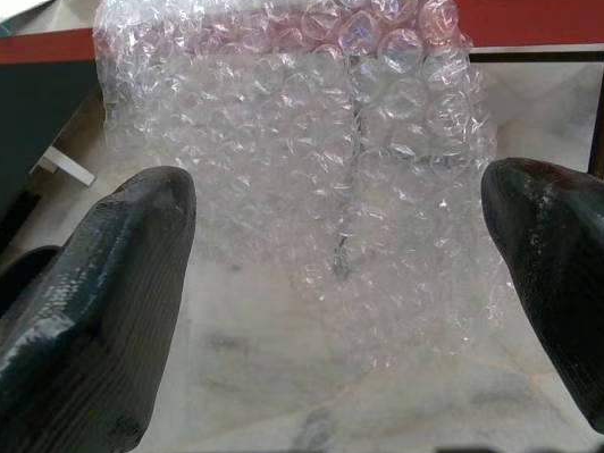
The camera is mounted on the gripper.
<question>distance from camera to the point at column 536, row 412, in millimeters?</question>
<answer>666 millimeters.</answer>
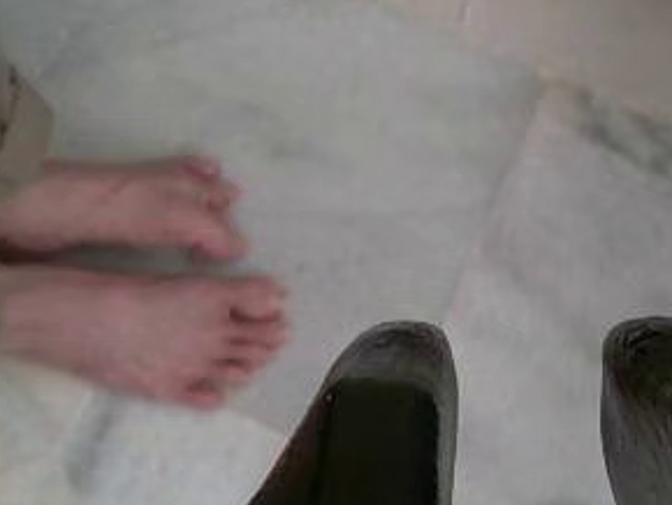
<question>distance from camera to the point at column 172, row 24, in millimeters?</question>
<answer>732 millimeters.</answer>
